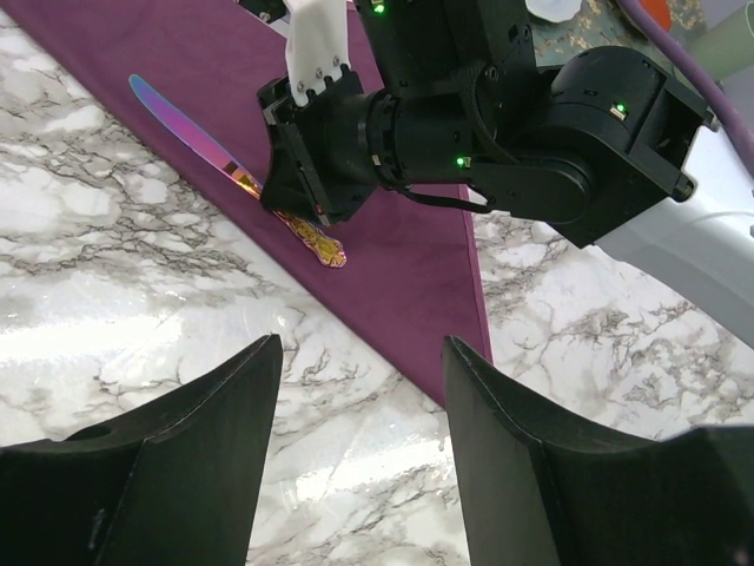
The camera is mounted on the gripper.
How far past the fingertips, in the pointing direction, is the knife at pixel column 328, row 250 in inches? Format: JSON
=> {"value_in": 8.1}
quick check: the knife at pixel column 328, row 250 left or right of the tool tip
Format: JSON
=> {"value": "left"}
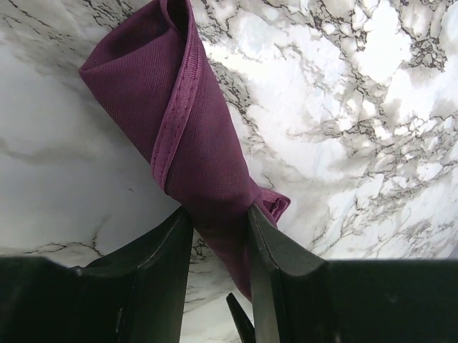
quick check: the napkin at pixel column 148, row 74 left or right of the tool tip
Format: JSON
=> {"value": "left"}
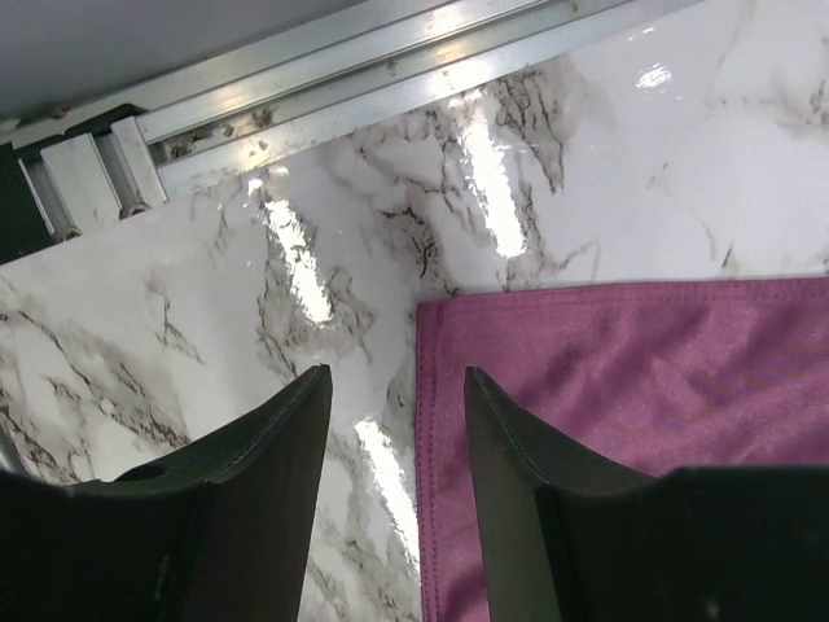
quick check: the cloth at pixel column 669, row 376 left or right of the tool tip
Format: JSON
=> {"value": "right"}
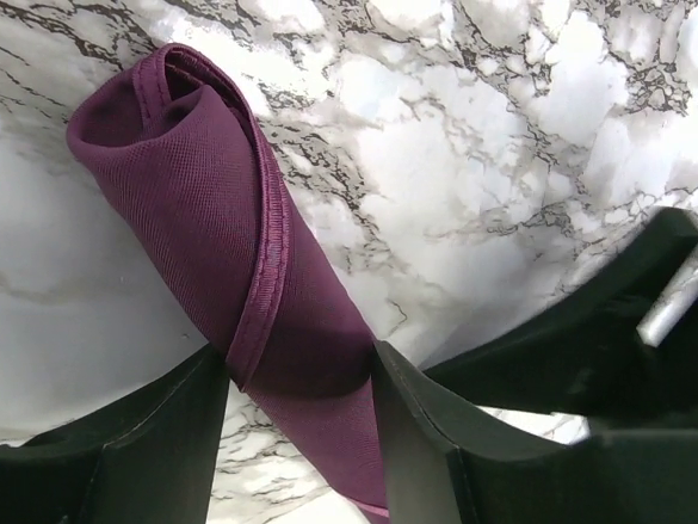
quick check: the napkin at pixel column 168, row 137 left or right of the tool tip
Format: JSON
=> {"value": "left"}
